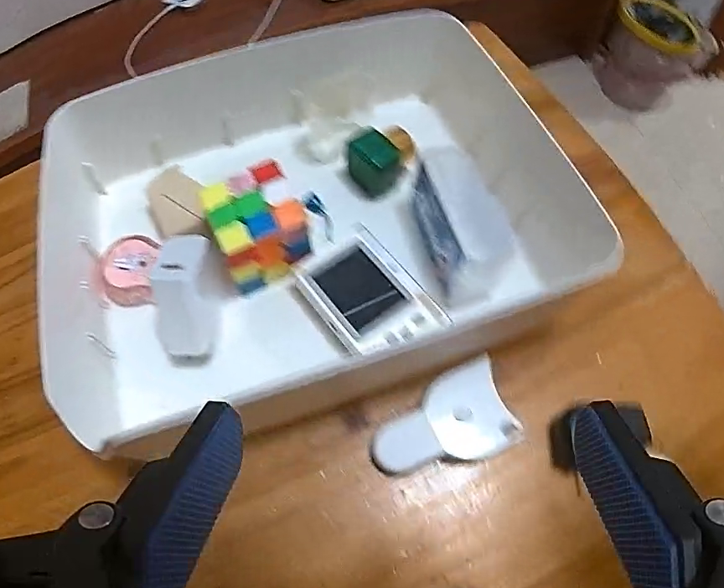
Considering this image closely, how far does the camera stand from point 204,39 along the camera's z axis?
0.902 meters

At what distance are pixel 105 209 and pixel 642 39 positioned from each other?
1.340 meters

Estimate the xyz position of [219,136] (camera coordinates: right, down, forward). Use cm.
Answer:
(-11.3, -12.2, 38.0)

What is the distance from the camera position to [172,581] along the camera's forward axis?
0.074 metres

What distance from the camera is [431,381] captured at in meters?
0.307

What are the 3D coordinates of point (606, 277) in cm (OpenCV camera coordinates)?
(17.5, -1.1, 34.1)

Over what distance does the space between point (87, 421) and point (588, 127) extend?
4.641 feet

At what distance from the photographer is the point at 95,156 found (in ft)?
1.127

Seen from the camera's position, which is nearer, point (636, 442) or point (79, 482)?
point (636, 442)

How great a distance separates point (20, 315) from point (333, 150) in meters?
0.274

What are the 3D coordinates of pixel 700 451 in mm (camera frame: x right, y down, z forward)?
(225, 109, 280)

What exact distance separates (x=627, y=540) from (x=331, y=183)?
1.085ft

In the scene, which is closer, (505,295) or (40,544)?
(40,544)

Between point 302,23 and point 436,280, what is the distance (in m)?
0.811

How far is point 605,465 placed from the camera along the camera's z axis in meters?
0.089

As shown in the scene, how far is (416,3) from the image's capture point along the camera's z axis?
0.983m

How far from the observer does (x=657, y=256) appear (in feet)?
1.147

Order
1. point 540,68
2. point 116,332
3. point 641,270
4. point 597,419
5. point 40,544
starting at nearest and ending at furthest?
point 40,544 → point 597,419 → point 116,332 → point 641,270 → point 540,68

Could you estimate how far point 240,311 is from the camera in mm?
326

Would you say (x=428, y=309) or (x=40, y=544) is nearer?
(x=40, y=544)

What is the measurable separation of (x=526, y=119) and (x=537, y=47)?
123.8 centimetres

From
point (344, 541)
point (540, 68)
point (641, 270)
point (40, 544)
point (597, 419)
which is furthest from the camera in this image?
point (540, 68)

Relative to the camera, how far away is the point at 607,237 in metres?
0.262
